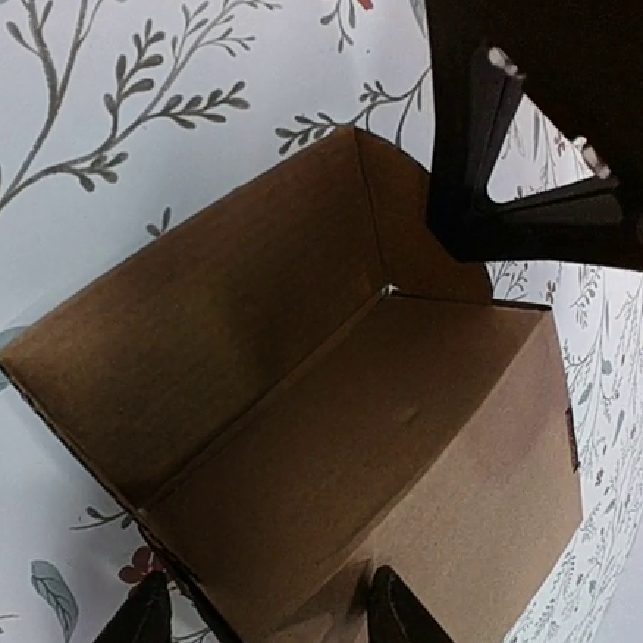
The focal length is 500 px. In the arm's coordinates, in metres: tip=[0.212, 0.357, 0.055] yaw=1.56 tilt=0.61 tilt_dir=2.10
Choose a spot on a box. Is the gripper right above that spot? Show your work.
Box: at (307, 397)
Where the gripper would land: (267, 593)
Offset right in the image ≈ 0.033 m
Offset up in the image ≈ 0.030 m
Image right, in the arm's axes = (cos(yaw), sin(yaw)) = (cos(1.56), sin(1.56)) = (0.011, 1.000)
Image up, in the arm's axes = (-sin(yaw), cos(yaw)) = (-1.000, 0.011)
Move = offset right × image right + offset up × image up = 0.033 × (0.011, 1.000) + 0.030 × (-1.000, 0.011) = (-0.030, 0.033) m
Target = tip + move = (0.212, 0.357) + (-0.030, 0.033) = (0.182, 0.390) m
Length of the move = √((-0.030)² + 0.033²) = 0.045 m
Lined up (within 0.02 m)? 0.045 ≥ 0.02, so no
